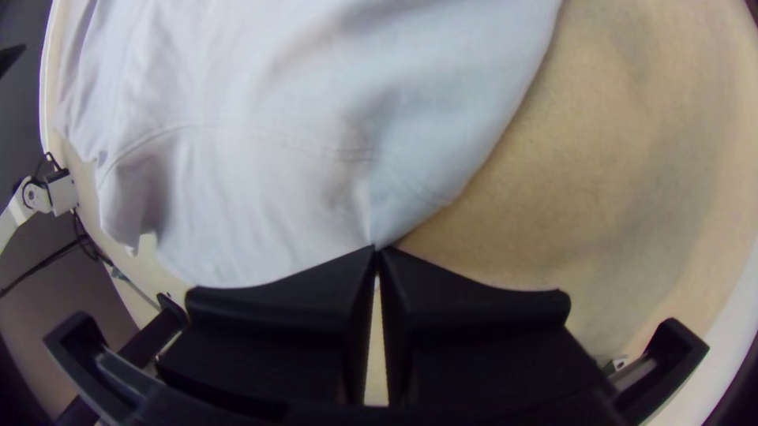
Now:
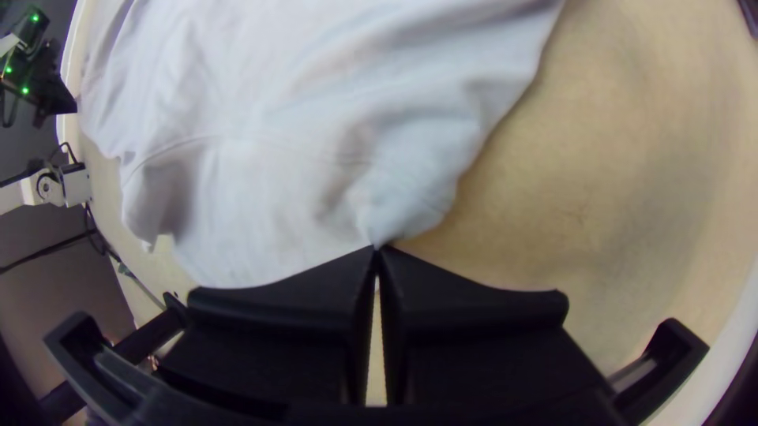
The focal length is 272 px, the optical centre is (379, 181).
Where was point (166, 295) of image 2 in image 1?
[159, 296]
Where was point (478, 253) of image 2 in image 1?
[480, 252]
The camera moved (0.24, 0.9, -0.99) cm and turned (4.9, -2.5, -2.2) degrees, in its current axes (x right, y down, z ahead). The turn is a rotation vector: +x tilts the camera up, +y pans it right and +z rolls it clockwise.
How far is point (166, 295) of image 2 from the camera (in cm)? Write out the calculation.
In image 1: (159, 296)
Lens distortion: too large to triangulate
Depth ~ 20.7 cm
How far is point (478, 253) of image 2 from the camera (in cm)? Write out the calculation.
In image 1: (480, 252)
Lens distortion: too large to triangulate
Depth ~ 11.4 cm
